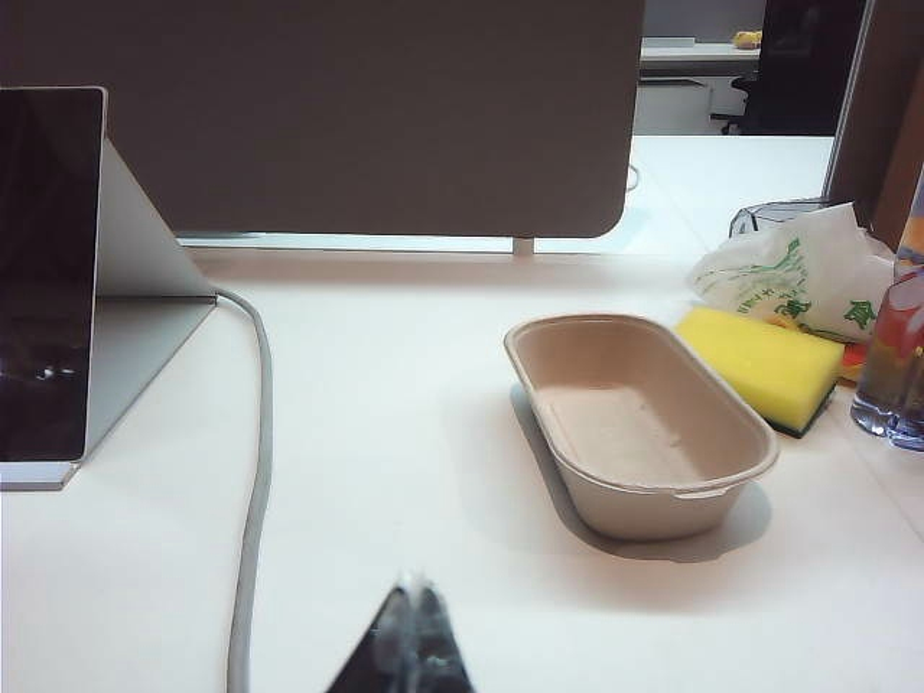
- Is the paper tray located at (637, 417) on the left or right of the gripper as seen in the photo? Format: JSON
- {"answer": "right"}
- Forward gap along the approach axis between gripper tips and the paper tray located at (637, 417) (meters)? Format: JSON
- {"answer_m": 0.273}
